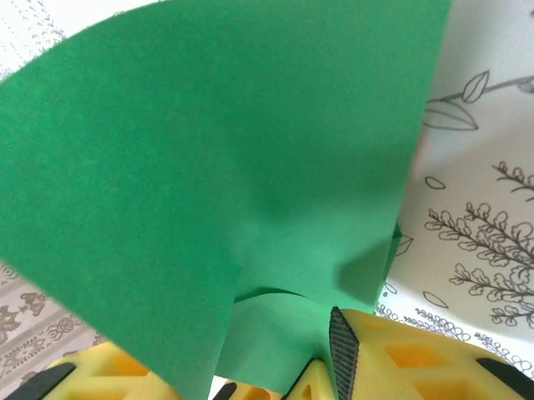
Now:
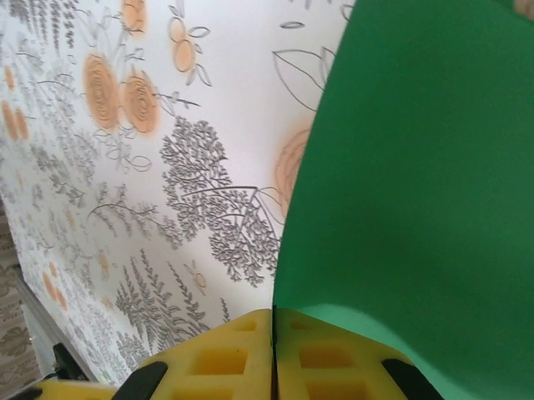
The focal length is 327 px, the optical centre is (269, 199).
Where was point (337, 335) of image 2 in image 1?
on the gripper
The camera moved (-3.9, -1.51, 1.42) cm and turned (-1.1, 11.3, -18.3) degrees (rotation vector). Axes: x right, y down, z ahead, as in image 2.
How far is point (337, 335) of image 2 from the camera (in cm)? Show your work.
Same point in image 1: it moves with the camera, so can't triangulate
Depth by eye ≈ 7.2 cm
